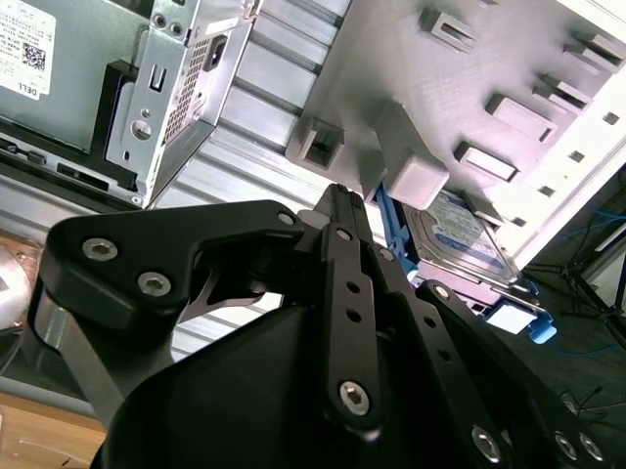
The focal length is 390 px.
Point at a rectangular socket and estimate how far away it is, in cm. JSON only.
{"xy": [503, 107], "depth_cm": 32.1}
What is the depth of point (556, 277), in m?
1.351
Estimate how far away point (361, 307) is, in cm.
8.9
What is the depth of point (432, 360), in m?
0.080
